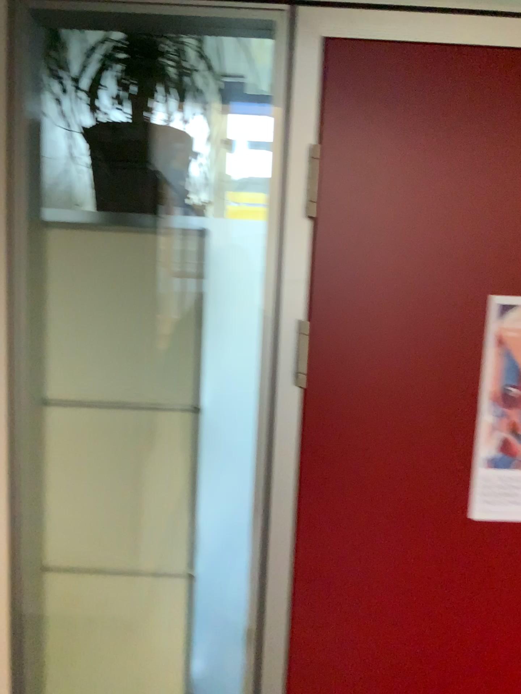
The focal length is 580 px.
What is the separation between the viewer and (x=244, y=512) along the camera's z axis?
3.80ft

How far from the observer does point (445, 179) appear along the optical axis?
101 centimetres

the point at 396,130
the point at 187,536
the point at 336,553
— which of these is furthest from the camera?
the point at 187,536

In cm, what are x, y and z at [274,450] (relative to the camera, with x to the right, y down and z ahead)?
(3, 21, 108)

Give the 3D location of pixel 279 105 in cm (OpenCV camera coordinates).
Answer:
(4, -41, 101)

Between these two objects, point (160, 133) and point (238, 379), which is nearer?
point (238, 379)

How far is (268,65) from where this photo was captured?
1.05m

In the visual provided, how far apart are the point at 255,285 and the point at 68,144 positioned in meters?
0.56

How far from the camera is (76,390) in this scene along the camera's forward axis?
115 centimetres

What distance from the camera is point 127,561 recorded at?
3.94ft

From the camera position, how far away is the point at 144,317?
1145mm

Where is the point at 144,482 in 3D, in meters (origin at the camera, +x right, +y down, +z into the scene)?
(-0.24, 0.29, 1.18)

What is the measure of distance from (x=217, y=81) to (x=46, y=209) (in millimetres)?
482

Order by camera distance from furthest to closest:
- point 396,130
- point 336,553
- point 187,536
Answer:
point 187,536 > point 336,553 > point 396,130

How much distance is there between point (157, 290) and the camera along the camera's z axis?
1.13 meters

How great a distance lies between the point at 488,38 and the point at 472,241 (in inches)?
13.5

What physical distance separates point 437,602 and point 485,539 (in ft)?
0.49

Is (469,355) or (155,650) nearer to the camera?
(469,355)

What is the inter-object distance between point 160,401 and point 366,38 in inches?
30.1

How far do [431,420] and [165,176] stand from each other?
754mm

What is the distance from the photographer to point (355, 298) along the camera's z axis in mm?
1028

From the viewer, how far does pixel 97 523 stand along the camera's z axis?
3.91 ft

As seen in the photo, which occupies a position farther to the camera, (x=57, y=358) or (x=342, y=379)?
(x=57, y=358)
